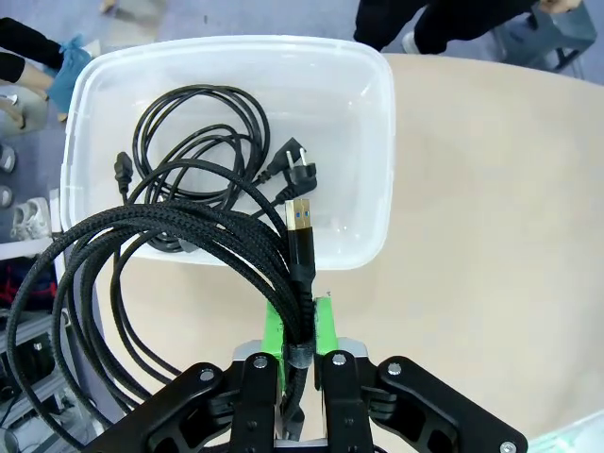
The vector from the bin seen at [329, 123] to point [457, 439] has a length of 36.7 centimeters.
Of the pair point [386, 176] and the bin seen at [329, 123], the one farther out is the bin seen at [329, 123].
When point [457, 439] and point [180, 73] are compared by camera distance, the farther is point [180, 73].
For point [174, 243] versus point [47, 398], closer to the camera is point [174, 243].
The depth at point [395, 382] is 9.4 centimeters.
Looking through the camera, point [309, 352] is about 13.9 centimeters away.
